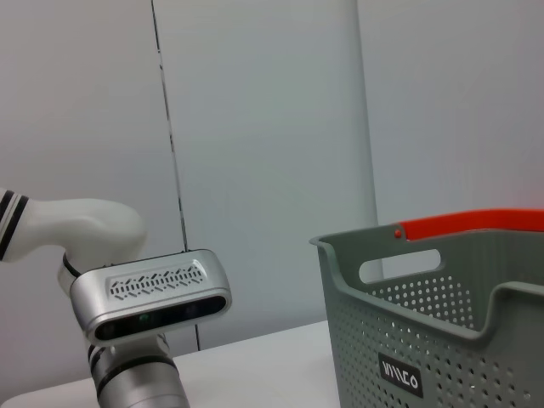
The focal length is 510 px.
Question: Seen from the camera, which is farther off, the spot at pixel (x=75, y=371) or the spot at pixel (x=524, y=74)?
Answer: spot at pixel (x=75, y=371)

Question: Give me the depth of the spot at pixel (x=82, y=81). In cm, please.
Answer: 80.0

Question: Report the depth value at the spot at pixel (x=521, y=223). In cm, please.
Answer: 59.5

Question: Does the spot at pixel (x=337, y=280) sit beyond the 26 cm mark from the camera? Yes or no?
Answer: yes

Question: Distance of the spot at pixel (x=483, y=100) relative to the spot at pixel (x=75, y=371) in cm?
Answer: 72.6

